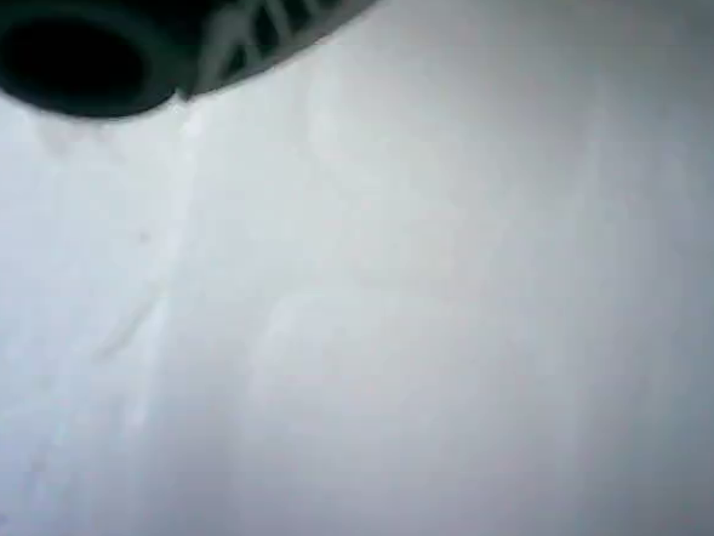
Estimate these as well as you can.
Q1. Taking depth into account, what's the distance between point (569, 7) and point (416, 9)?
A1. 5.2cm.

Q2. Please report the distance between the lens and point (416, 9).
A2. 18.5cm.

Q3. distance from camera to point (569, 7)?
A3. 18.5cm.

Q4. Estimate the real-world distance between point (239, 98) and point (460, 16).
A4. 8.2cm.

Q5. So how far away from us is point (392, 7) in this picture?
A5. 18.4cm.

